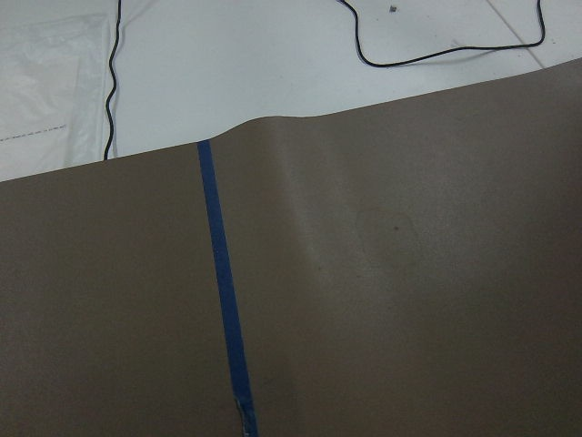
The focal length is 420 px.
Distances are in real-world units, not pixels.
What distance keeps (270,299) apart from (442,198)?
141 millimetres

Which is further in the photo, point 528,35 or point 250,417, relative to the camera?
point 528,35

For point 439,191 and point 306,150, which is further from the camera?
point 306,150

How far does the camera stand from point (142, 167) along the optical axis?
0.331 meters

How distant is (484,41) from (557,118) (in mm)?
273

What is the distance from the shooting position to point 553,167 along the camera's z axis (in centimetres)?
31.0

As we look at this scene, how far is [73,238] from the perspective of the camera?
301mm

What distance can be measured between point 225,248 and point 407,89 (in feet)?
1.129

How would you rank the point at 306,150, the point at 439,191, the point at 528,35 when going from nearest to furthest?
the point at 439,191 → the point at 306,150 → the point at 528,35

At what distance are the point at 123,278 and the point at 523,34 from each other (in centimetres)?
57.6

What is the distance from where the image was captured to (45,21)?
0.618m

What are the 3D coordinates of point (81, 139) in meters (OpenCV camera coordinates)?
(-0.246, -0.095, 0.495)

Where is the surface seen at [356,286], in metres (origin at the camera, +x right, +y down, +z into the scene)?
(0.042, 0.042, 0.270)

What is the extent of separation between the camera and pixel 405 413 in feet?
0.757

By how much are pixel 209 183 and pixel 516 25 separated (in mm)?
498

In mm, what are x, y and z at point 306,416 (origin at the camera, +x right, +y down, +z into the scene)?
(8, 107, 233)

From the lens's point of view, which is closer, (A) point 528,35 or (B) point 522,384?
(B) point 522,384

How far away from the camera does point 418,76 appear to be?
527 millimetres

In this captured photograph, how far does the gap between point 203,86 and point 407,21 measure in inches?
11.65

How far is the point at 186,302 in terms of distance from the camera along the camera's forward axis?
0.271m

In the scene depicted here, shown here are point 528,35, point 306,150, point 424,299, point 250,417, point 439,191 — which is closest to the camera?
point 250,417

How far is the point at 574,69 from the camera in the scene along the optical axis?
0.360 m

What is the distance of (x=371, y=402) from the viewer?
0.234m
